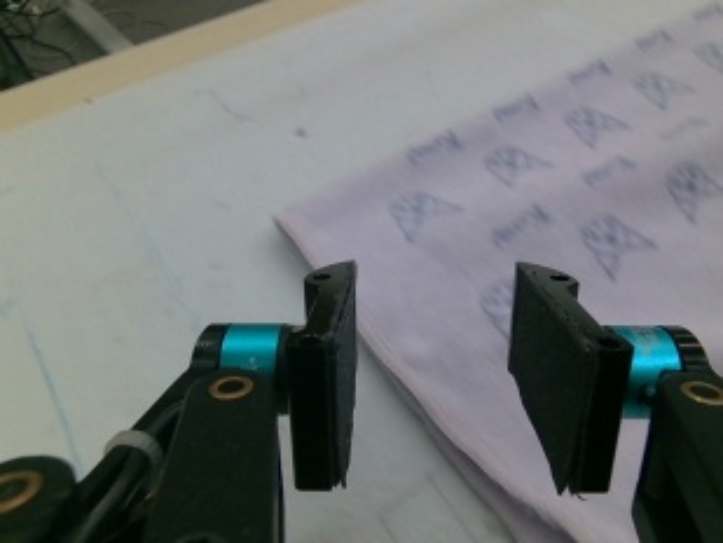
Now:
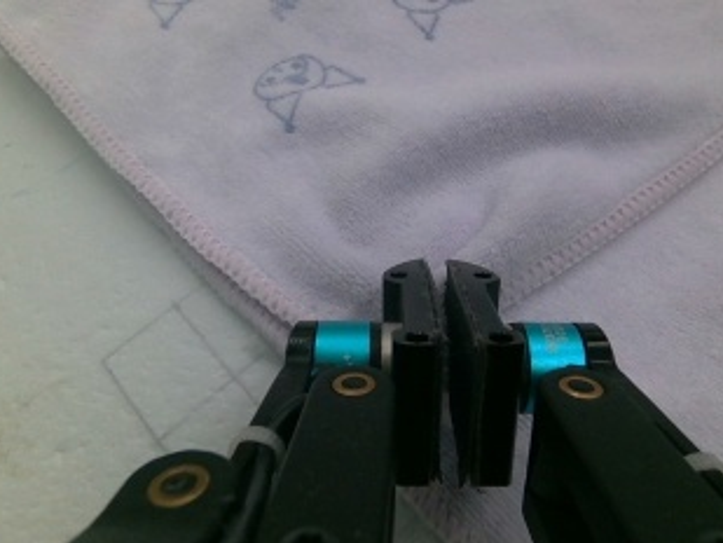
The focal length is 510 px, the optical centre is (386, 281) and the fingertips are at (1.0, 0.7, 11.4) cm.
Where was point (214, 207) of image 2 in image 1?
[458, 401]
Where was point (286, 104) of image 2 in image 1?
[506, 322]
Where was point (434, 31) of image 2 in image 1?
[616, 275]
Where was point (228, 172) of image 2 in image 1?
[467, 375]
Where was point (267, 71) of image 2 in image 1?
[491, 291]
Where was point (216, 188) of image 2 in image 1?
[459, 386]
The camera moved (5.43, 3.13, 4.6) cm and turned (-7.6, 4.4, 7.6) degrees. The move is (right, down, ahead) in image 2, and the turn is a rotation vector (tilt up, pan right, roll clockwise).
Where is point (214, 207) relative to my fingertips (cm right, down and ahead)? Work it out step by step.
Match in image 1: (458, 401)
Lens distortion: small
With the camera's turn undone = (458, 401) rotated by (7.6, -4.4, -7.6) degrees = (428, 323)
Disparity in x = 428 - 214 = 214 px
Pixels from centre = 428 - 386 = 42 px
Depth = (focal length × move right - pixels from centre × move ahead) / disparity = (510 × 5.43 - 42 × 4.6) / 214 = (2769.3 - 193.2) / 214 = 2576.1 / 214 = 12.0 cm
Right of the camera = (x - centre x) × depth / focal length = (214 - 386) × 12.0 / 510 = -4.0 cm
Down from the camera = (y - centre y) × depth / focal length = (207 - 281) × 12.0 / 510 = -1.7 cm
Offset = (right, down, depth) - fingertips = (-4.0, -1.7, 12.0) - (1.0, 0.7, 11.4) = (-5.0, -2.4, 0.6) cm
If I closed now, would that point be between the fingertips? no
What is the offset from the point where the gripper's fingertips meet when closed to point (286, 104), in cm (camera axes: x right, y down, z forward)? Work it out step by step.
Match in image 1: (506, 322)
Lens distortion: small
With the camera's turn undone = (506, 322) rotated by (7.6, -4.4, -7.6) degrees = (465, 241)
Disparity in x = 465 - 286 = 179 px
Pixels from centre = 465 - 386 = 79 px
Depth = (focal length × move right - pixels from centre × move ahead) / disparity = (510 × 5.43 - 79 × 4.6) / 179 = (2769.3 - 363.4) / 179 = 2405.9 / 179 = 13.4 cm
Right of the camera = (x - centre x) × depth / focal length = (286 - 386) × 13.4 / 510 = -2.6 cm
Down from the camera = (y - centre y) × depth / focal length = (104 - 281) × 13.4 / 510 = -4.7 cm
Offset = (right, down, depth) - fingertips = (-2.6, -4.7, 13.4) - (1.0, 0.7, 11.4) = (-3.6, -5.4, 2.0) cm
If I closed now, would that point be between the fingertips? no
